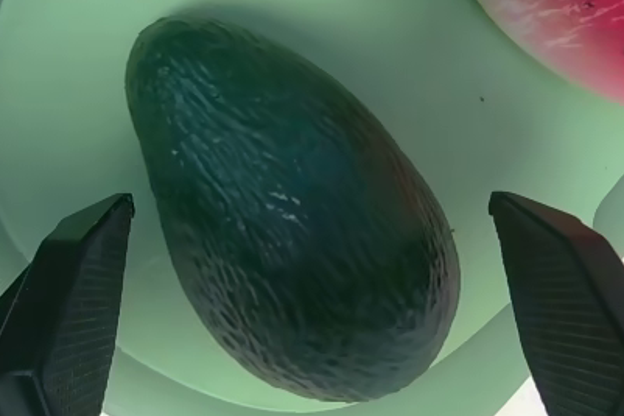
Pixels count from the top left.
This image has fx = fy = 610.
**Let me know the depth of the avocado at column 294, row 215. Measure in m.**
0.110 m

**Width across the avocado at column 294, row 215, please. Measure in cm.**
5.2 cm

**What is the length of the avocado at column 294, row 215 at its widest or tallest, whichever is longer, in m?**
0.094 m

